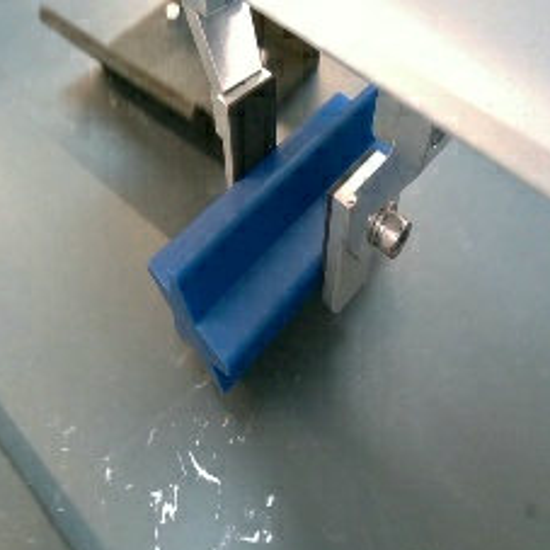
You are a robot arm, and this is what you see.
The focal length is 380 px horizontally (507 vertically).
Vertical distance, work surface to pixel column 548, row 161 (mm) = 97
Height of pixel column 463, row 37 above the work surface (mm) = 104
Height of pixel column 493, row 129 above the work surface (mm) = 96
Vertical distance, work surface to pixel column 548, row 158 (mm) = 97
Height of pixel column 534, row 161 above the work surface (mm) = 96
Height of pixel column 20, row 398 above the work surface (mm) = 0
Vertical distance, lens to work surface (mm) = 136
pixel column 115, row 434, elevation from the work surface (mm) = 0
